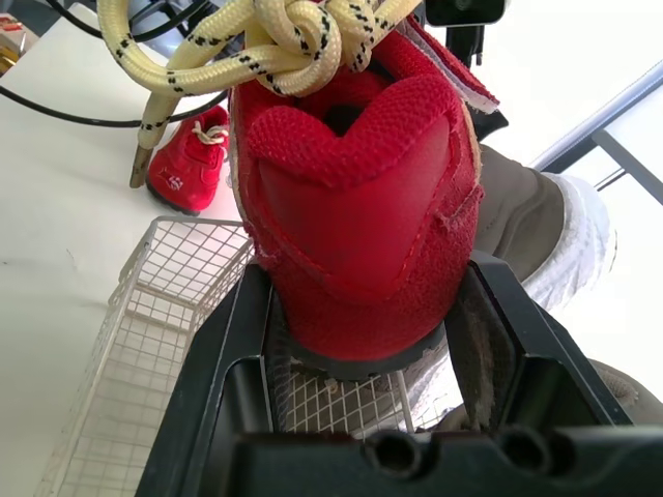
- width of the red shoe located at (184, 170): 2.5 inches
